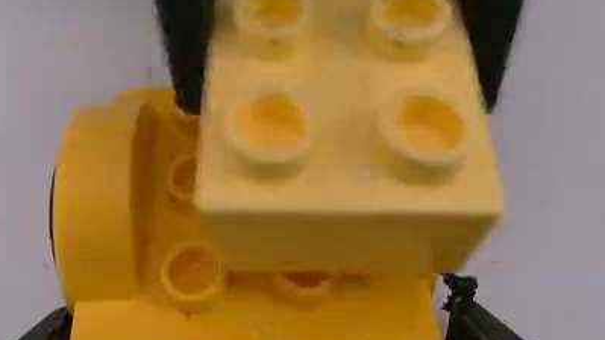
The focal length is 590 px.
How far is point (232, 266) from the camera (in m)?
0.072
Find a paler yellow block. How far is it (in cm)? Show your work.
Position in the image: (347, 157)
Edges: (203, 119), (484, 119)
Apparent size = 484 - 203 = 281 px
Real size ~ 3.1 cm
Depth = focal length * real size / apparent size = 590 * 3.1 / 281 = 6.5 cm
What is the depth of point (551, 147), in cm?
12.3
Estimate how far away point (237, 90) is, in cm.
6.8
